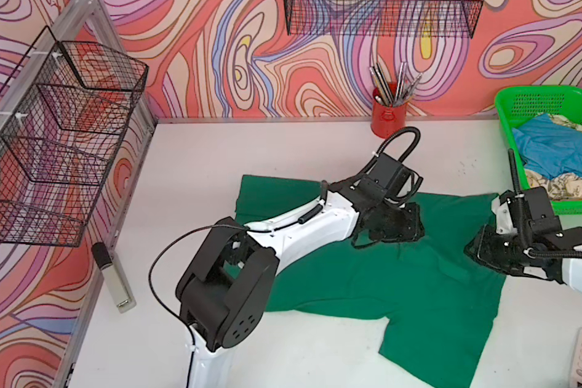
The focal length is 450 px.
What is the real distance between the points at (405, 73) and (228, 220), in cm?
74.6
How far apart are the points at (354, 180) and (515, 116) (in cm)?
66.5
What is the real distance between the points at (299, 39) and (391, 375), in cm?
77.2
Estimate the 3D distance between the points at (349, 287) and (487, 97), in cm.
63.8
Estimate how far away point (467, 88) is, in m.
1.197
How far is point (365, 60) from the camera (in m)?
1.149
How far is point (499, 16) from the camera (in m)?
1.054
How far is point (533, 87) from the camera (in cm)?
121.3
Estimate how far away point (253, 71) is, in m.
1.169
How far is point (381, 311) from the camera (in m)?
0.894
